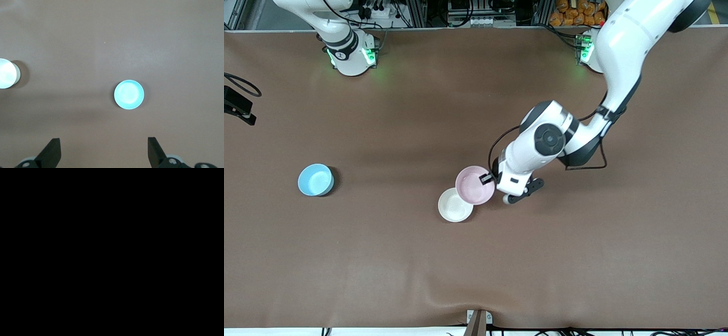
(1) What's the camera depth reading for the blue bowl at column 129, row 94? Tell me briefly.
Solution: 63.3 cm or so.
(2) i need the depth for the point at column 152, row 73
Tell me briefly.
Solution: Approximately 62.9 cm.
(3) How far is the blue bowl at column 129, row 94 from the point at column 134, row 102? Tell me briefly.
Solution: Looks like 4.2 cm.
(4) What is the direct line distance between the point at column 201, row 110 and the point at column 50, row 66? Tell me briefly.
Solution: Straight line: 68.3 cm.
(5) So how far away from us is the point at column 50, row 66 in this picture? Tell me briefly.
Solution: Roughly 63.6 cm from the viewpoint.
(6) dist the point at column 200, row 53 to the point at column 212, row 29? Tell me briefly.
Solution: Roughly 11.1 cm in a straight line.
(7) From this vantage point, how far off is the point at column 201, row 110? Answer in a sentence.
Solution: The point at column 201, row 110 sits about 63.7 cm away.
